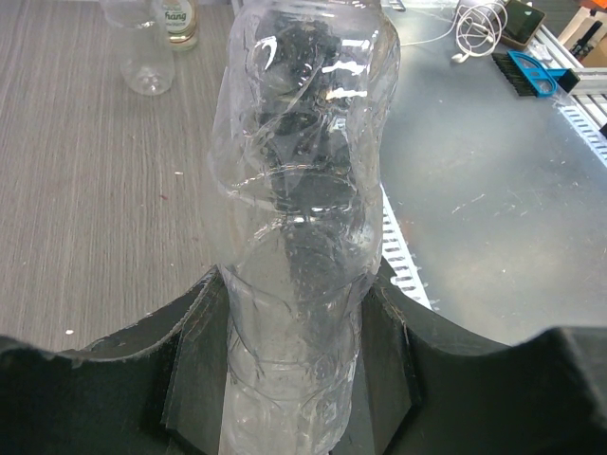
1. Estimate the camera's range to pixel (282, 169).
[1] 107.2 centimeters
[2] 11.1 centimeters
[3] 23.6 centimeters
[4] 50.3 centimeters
2
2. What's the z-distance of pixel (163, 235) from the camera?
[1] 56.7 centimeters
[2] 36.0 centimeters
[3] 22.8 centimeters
2
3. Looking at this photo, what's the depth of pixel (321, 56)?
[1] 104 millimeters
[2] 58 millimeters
1
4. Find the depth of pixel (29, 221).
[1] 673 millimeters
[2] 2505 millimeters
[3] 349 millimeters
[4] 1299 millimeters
3
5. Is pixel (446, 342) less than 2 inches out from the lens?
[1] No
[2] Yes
1
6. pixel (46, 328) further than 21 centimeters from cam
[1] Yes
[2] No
1
